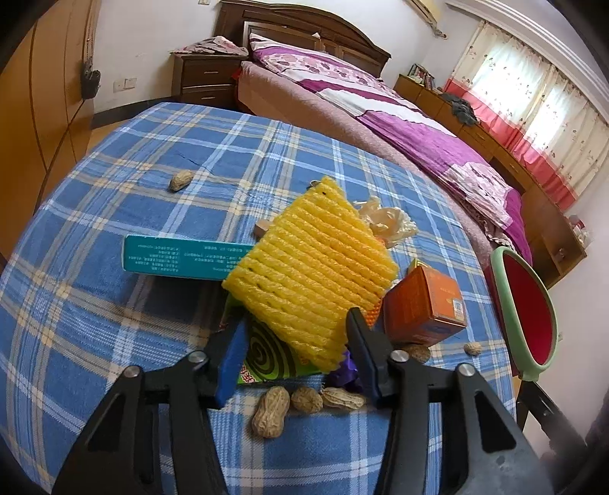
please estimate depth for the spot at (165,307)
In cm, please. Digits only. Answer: 12.9
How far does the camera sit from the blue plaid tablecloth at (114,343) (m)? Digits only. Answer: 0.101
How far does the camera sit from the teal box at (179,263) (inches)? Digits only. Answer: 4.1
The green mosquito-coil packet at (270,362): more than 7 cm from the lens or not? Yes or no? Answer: Yes.
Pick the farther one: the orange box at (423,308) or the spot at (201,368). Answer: orange box at (423,308)
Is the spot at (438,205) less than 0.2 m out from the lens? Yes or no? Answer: No.
